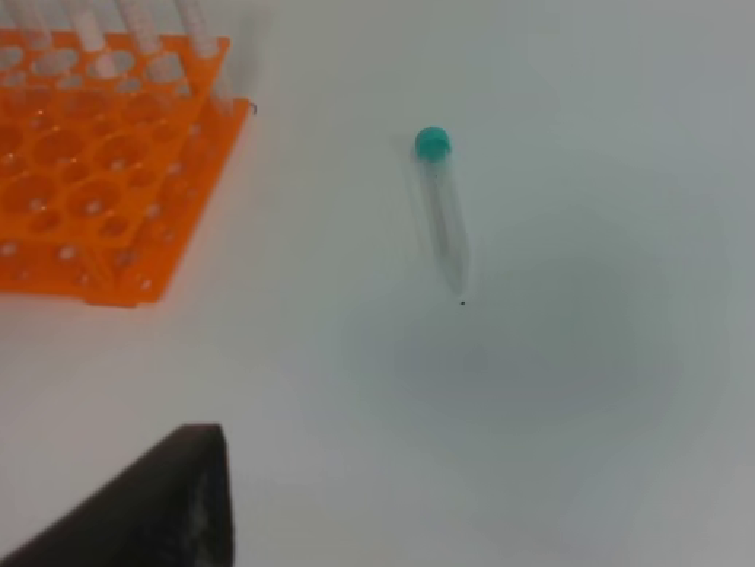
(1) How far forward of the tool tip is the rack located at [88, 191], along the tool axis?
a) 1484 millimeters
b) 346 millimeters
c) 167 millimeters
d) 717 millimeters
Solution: b
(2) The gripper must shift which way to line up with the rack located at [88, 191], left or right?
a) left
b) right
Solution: a
